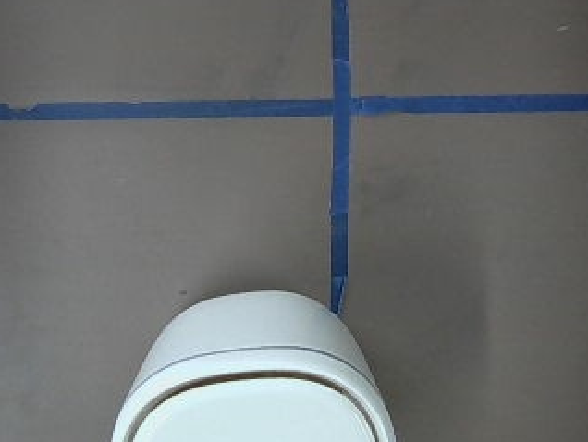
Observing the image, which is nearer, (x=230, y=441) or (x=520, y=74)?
(x=230, y=441)

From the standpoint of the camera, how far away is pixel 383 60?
48.2 cm

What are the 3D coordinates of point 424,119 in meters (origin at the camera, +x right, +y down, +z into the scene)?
(0.075, -0.058, 0.490)

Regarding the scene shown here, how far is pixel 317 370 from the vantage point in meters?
0.38

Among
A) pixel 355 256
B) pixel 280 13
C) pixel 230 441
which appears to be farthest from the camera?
pixel 355 256

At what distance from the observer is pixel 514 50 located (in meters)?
0.48

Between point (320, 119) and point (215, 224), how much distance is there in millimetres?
87

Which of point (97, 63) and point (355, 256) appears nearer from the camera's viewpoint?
point (97, 63)

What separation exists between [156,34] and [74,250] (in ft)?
0.44

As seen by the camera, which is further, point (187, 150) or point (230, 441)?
point (187, 150)

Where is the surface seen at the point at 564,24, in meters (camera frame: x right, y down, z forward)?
(0.152, -0.110, 0.482)

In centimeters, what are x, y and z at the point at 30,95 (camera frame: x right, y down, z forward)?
(-14.8, -7.1, 47.7)

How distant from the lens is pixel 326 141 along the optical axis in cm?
49.1

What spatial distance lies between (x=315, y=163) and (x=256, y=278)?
0.251 ft

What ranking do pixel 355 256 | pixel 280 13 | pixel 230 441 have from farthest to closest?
pixel 355 256
pixel 280 13
pixel 230 441

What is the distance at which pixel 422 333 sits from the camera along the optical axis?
518 millimetres

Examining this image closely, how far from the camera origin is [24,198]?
19.27 inches

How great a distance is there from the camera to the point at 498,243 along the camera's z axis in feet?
1.67

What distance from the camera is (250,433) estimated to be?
0.38 meters

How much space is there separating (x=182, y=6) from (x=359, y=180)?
141 millimetres

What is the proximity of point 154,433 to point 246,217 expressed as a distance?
0.16 metres

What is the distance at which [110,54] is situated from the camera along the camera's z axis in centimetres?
47.4

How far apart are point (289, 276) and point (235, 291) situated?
33 mm
